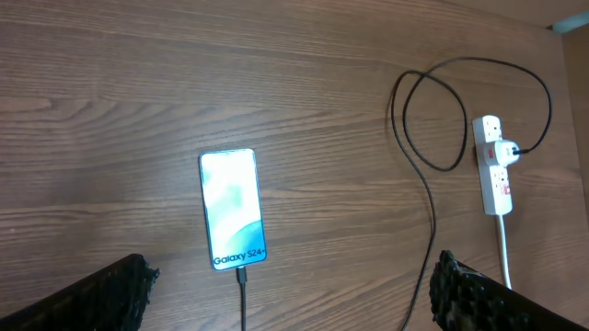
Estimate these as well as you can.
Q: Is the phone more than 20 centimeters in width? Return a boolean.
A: false
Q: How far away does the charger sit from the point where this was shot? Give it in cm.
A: around 56 centimeters
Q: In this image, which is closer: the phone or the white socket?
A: the phone
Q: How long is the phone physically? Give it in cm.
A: around 16 centimeters
